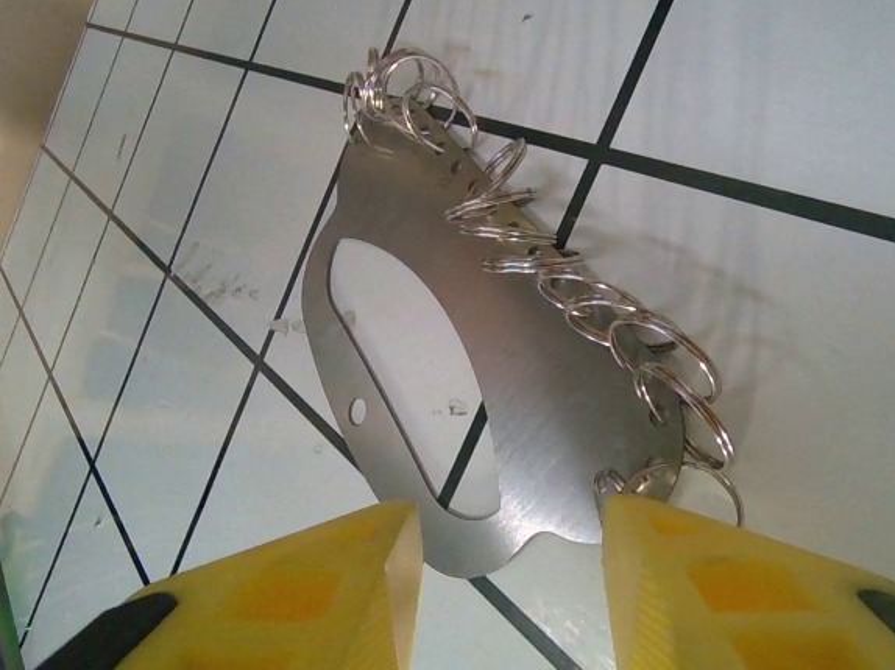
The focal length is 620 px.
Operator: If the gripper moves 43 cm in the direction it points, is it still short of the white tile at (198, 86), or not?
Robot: No.
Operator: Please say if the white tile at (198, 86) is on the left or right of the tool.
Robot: Confirmed: left.
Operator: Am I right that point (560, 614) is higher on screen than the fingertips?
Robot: No.
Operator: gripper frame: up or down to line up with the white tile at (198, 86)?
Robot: You'd move up.
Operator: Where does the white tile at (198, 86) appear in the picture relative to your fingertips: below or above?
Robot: The white tile at (198, 86) appears above the fingertips in the picture.
